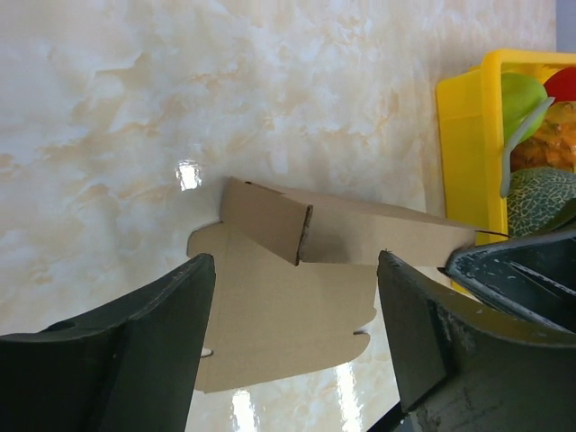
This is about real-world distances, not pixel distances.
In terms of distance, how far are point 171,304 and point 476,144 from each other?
1.008 ft

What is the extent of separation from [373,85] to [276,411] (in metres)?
0.260

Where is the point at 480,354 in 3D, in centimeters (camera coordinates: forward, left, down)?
(6.6, -3.5, 2.6)

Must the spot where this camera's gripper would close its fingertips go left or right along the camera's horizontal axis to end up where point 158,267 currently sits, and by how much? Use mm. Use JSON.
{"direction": "left", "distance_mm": 73}

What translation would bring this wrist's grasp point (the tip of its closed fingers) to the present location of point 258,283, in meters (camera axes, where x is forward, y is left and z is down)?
(0.079, 0.023, 0.024)

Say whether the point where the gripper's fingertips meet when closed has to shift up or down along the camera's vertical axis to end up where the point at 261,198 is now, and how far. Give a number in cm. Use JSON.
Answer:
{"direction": "up", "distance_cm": 2.8}

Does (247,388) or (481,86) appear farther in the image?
(481,86)

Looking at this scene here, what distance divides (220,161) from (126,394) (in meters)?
0.152

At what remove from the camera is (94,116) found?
0.167 meters

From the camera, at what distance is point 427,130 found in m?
0.338

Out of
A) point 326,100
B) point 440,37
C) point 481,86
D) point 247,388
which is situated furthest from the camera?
point 440,37

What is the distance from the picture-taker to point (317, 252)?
0.149 m

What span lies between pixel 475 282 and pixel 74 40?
23.6 cm

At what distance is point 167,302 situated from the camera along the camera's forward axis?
97mm

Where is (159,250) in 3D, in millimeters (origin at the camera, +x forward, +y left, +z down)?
(190, 72, 18)

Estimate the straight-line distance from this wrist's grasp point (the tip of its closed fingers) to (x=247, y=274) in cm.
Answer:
8.1

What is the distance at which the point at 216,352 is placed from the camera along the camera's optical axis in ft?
0.706

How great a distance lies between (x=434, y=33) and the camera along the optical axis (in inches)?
13.24

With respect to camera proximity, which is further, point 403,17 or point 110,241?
point 403,17

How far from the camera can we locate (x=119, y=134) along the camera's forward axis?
0.174 meters

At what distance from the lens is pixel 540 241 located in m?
0.197

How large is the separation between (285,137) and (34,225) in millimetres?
149

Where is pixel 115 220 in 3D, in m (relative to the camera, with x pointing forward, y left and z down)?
(0.175, 0.089, 0.002)

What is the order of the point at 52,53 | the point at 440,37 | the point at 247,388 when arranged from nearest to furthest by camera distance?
the point at 52,53 < the point at 247,388 < the point at 440,37

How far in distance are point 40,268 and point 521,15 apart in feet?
1.924

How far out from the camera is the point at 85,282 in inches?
6.65

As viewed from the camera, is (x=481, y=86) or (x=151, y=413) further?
(x=481, y=86)
